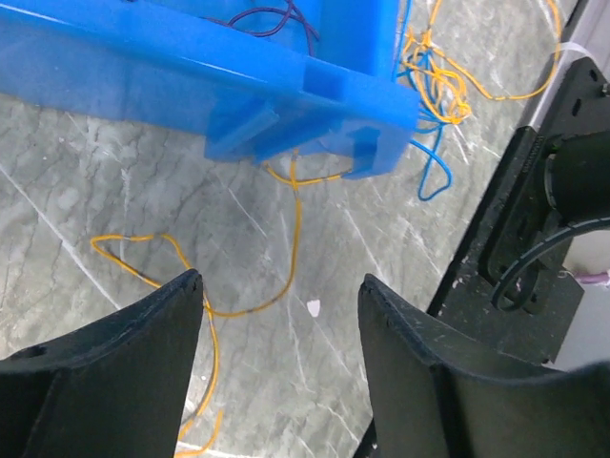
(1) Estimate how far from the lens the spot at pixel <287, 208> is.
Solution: 223 millimeters
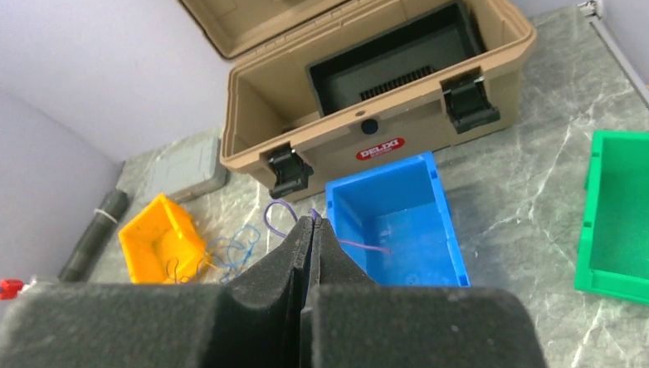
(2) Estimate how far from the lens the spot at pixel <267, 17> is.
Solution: 638 millimeters
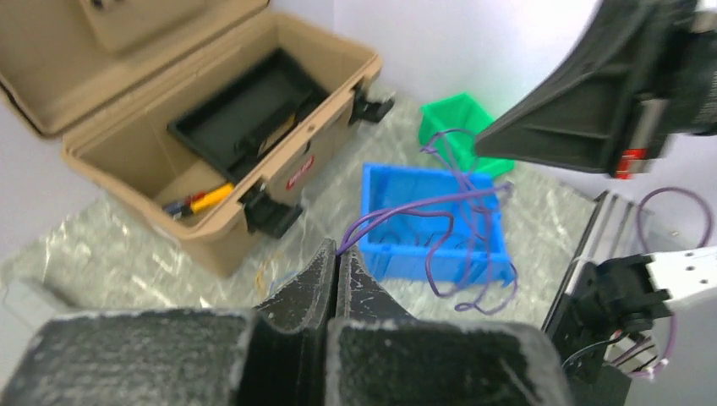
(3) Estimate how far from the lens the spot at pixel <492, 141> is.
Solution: 250 millimeters
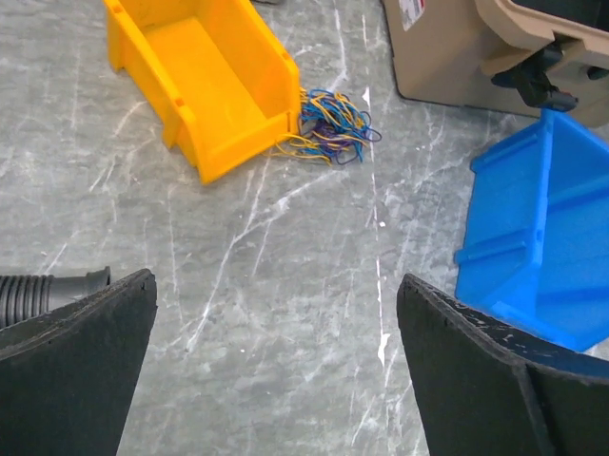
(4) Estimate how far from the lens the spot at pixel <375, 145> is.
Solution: 493 millimeters
